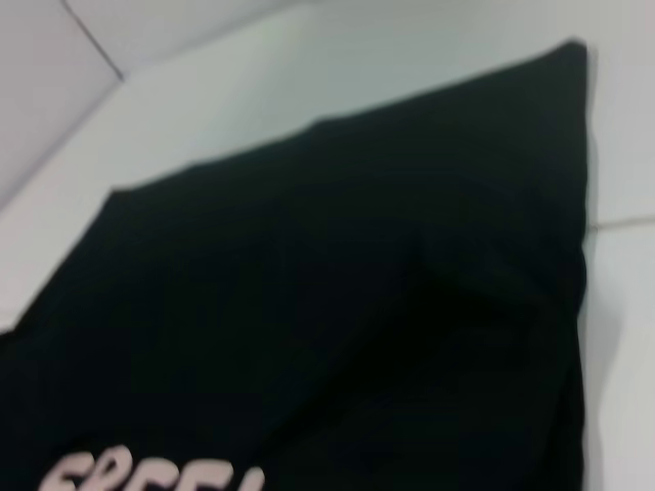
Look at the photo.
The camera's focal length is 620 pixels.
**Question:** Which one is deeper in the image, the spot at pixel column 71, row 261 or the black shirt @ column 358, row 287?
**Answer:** the spot at pixel column 71, row 261

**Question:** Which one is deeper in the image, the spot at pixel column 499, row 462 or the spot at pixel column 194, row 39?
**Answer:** the spot at pixel column 194, row 39

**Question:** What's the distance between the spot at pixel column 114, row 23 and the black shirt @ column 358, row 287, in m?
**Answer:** 0.859 meters

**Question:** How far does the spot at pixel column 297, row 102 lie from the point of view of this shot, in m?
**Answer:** 0.683 meters

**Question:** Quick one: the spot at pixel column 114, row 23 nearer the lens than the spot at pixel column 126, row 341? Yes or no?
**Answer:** no

